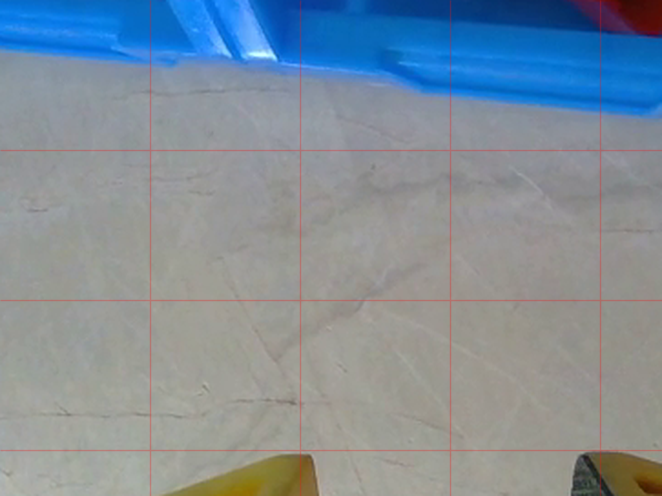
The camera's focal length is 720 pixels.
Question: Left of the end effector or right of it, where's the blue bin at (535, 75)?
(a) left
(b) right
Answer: b

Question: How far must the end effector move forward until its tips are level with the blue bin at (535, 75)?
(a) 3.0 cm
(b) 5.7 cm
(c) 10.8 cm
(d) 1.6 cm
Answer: c

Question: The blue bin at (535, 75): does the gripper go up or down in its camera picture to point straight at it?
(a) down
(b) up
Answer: b

